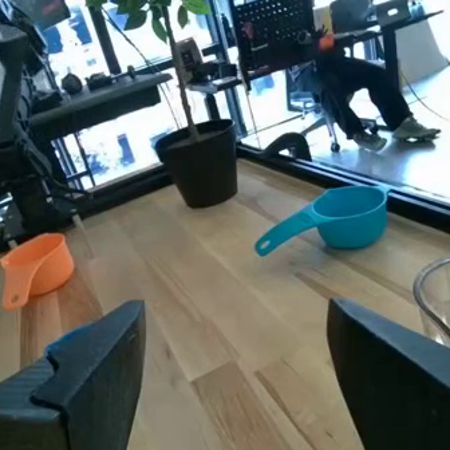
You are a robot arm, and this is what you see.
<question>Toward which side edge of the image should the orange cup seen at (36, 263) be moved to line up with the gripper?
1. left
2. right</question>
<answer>2</answer>
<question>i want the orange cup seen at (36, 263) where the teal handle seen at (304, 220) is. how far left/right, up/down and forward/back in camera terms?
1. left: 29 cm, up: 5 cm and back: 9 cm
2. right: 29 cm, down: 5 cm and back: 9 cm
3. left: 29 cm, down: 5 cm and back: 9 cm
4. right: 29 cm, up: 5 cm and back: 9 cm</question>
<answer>4</answer>
